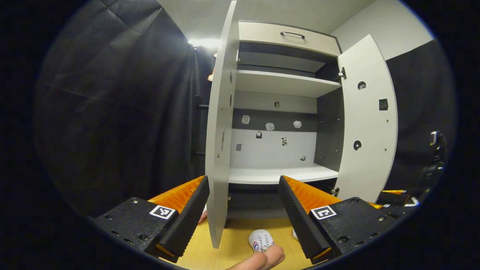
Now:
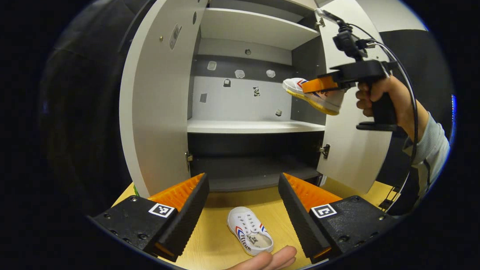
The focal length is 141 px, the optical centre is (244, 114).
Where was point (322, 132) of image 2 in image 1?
[335, 179]
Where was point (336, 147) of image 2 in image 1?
[344, 190]
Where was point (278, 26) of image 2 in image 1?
[303, 83]
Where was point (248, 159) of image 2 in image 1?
[273, 198]
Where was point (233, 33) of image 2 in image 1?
[263, 88]
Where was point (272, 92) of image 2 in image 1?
[298, 141]
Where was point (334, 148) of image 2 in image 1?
[343, 190]
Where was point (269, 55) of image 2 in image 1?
[296, 106]
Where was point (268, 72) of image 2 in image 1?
[294, 123]
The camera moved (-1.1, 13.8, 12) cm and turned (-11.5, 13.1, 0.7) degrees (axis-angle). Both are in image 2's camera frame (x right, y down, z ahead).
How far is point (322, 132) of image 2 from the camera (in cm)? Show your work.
Match in image 1: (335, 179)
Lens distortion: too large to triangulate
Estimated depth ≈ 47.2 cm
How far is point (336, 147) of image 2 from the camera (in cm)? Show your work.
Match in image 1: (344, 190)
Lens distortion: too large to triangulate
Estimated depth ≈ 39.4 cm
